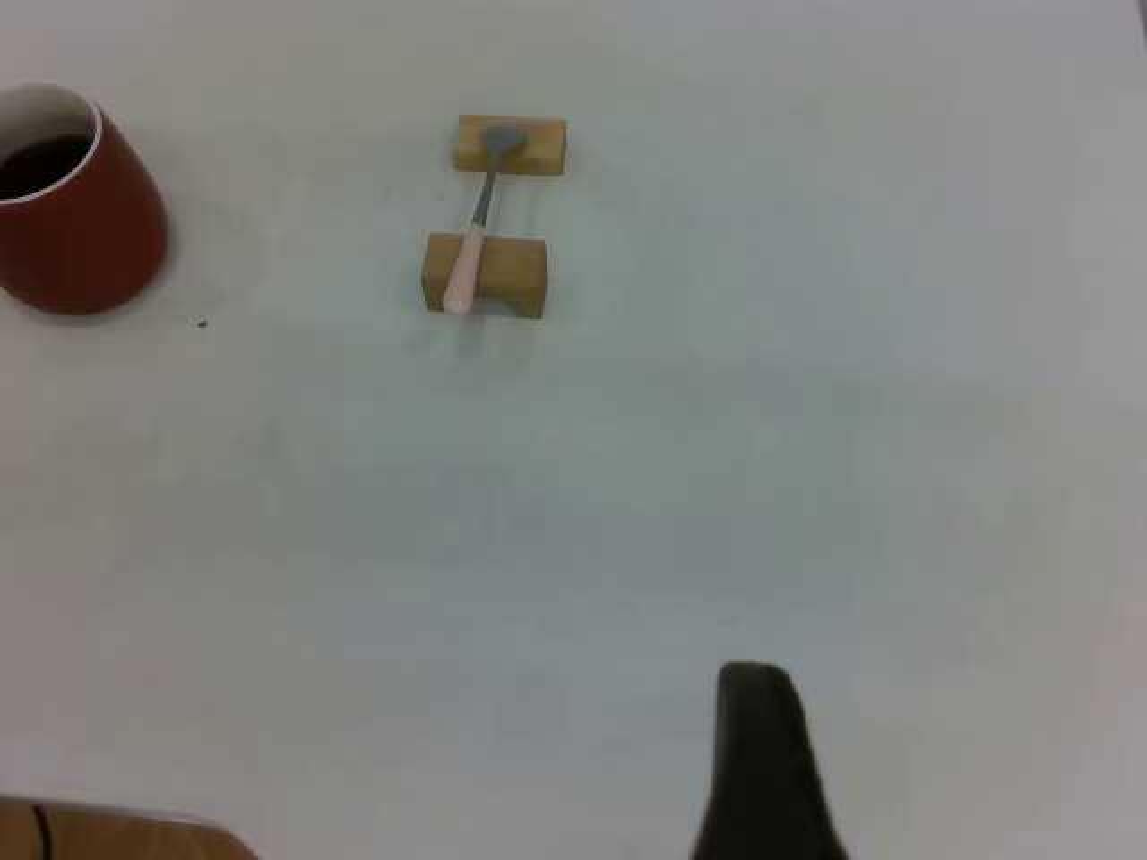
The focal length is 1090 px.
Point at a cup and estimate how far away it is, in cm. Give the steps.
Pixel: (72, 223)
Edge pixels: (85, 99), (85, 316)
Apparent size = 316 - 99 = 217 px
Real size ≈ 10.7 cm
Distance = focal length × real size / apparent size = 1090 × 10.7 / 217 = 53.7 cm
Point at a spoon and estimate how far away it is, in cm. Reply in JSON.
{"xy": [474, 235], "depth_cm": 55.5}
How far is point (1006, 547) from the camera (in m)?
0.508
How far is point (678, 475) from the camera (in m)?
0.524
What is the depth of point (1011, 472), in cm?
52.7
